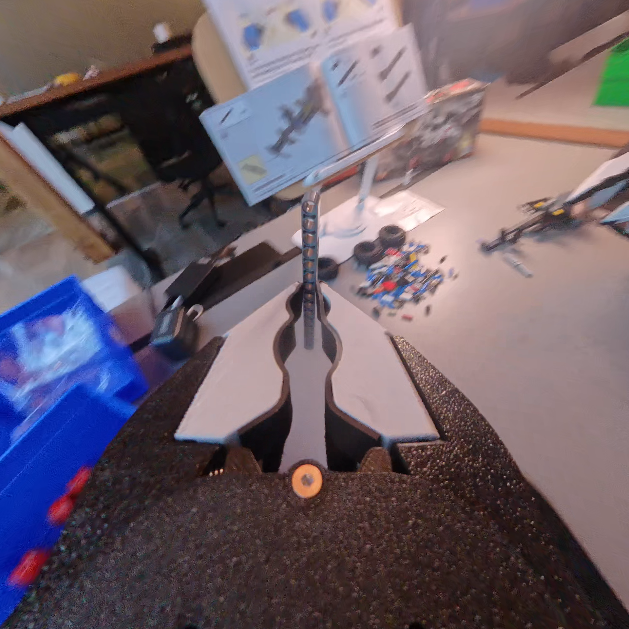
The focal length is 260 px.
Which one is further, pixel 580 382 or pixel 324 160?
pixel 324 160

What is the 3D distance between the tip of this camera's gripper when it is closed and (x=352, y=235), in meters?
0.446

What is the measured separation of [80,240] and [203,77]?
7.875 feet

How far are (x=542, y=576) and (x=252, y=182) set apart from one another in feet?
1.448

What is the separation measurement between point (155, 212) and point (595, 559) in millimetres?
3346

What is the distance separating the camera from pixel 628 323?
329mm

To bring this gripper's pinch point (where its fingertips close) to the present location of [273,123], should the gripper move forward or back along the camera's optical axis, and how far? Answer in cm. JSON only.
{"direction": "forward", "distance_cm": 22.4}

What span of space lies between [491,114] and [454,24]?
9.80 inches

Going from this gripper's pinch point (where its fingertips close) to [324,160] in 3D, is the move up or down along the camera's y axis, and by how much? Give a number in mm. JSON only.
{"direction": "up", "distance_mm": 226}

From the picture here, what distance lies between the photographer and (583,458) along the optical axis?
257 mm

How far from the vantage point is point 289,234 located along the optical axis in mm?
627

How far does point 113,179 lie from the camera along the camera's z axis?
3.151 m

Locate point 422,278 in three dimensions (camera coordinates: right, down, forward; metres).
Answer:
(0.180, -0.060, 0.441)

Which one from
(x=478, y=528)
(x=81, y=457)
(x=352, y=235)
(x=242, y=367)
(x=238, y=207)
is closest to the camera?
(x=478, y=528)

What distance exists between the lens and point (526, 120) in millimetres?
669

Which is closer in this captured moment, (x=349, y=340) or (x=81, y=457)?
(x=349, y=340)

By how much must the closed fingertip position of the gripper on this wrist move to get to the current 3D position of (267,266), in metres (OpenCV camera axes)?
(-0.101, -0.089, 0.413)

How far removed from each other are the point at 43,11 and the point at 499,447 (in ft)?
13.325

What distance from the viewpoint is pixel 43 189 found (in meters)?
1.782

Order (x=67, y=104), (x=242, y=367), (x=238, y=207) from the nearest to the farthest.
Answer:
1. (x=242, y=367)
2. (x=67, y=104)
3. (x=238, y=207)

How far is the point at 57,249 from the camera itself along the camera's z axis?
2.583 metres

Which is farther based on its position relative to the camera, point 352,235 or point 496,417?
point 352,235

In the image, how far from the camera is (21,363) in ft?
1.425

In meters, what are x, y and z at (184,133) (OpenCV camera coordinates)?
(-0.961, -1.340, 1.957)

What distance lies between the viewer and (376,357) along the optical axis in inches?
3.44

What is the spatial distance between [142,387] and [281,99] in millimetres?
469

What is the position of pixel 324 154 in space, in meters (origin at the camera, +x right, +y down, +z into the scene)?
(0.016, -0.249, 0.410)
